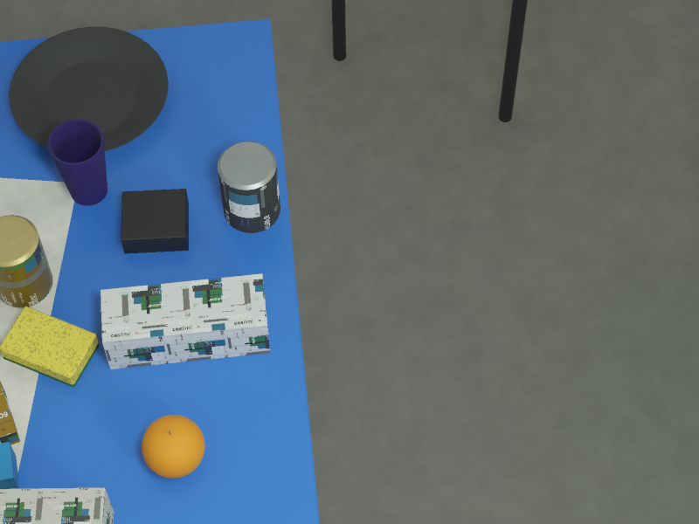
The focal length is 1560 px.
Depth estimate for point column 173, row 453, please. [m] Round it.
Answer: 1.8
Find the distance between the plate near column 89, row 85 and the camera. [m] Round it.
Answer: 2.1
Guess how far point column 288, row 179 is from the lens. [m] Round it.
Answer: 3.2
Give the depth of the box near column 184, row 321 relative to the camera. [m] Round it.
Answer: 1.9
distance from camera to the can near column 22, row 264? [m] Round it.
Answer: 1.9
